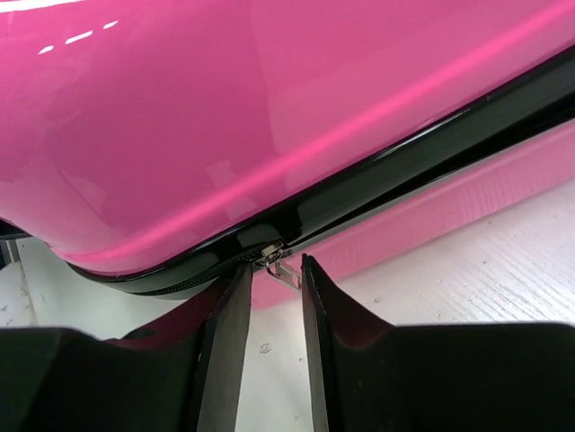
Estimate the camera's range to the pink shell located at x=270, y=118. 9.6 cm
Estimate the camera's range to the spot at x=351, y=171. 11.1 cm
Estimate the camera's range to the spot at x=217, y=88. 8.7 cm
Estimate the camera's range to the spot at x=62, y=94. 8.0 cm
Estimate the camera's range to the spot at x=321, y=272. 12.2 cm
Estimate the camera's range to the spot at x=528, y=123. 11.8 cm
